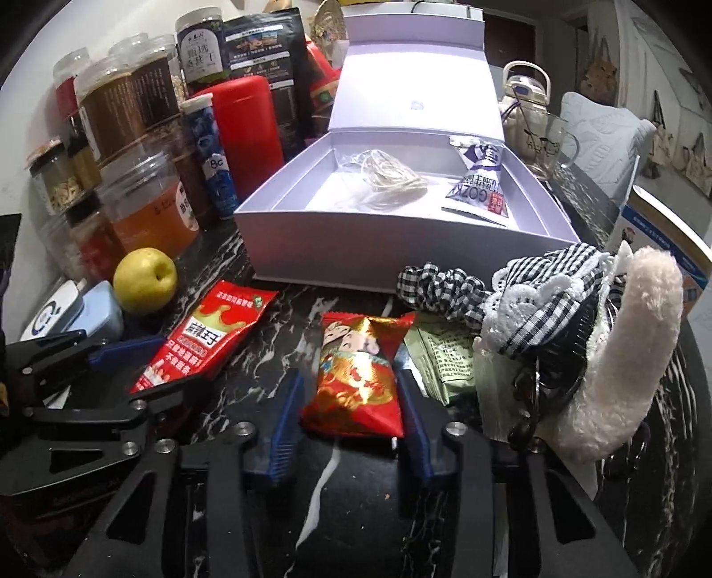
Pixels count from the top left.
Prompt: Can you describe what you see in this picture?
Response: Your gripper jaws are around a shiny red and gold snack packet on a cluttered table, with an open pale purple box behind it, jars and a yellow fruit to the left, and checked fabric and a fluffy cream item to the right.

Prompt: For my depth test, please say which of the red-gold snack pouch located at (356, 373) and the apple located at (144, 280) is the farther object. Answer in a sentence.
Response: The apple is the farther one.

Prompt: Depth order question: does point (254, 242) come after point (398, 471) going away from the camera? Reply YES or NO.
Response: YES

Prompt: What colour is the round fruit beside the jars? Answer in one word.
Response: Yellow

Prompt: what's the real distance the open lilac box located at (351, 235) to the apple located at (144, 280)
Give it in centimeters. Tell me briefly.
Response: About 15.1 centimeters, straight-line.

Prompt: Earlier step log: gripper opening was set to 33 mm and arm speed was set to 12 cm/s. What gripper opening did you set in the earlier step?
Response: 33 mm

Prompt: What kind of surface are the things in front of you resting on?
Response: A black marble-patterned tabletop

